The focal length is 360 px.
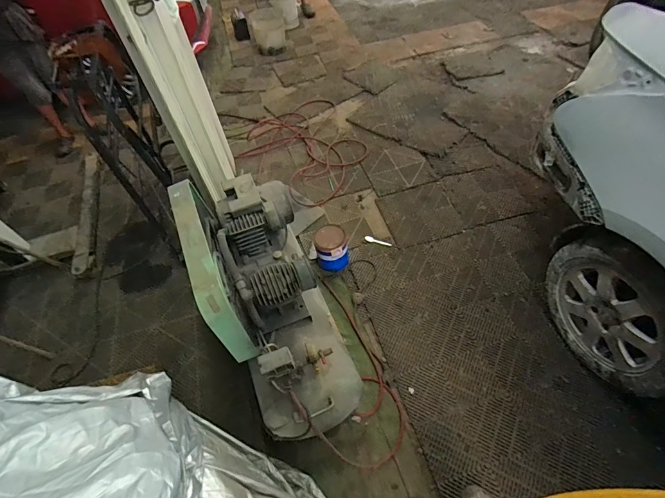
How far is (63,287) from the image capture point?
191.0cm

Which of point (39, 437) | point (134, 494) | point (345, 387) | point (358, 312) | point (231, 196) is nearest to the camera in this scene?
point (134, 494)

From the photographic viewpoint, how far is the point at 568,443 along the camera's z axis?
4.400ft

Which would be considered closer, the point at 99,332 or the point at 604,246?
the point at 604,246

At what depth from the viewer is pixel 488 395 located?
4.811ft

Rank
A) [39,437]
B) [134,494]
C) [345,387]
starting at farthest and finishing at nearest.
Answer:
[345,387] → [39,437] → [134,494]

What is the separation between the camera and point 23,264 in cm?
193.4

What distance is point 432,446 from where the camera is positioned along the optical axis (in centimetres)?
134.9

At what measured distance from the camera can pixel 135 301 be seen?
1.82m

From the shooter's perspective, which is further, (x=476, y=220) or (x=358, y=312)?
(x=476, y=220)

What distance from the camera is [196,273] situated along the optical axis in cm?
99.7

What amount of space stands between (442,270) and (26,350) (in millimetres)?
2074

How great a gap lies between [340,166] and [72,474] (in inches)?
77.95

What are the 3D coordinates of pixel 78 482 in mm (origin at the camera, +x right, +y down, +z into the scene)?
(-531, 487, 745)

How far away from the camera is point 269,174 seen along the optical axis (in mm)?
2372

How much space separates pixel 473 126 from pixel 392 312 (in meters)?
1.64

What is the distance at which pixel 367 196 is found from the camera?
7.261 ft

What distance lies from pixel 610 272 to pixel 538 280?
573mm

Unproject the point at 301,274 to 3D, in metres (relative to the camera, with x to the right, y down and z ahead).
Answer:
(-0.085, 0.070, 0.985)

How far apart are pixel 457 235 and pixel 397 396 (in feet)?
3.03

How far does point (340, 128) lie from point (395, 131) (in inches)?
15.61

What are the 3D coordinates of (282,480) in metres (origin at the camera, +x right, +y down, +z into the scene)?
(-0.165, 0.761, 1.174)
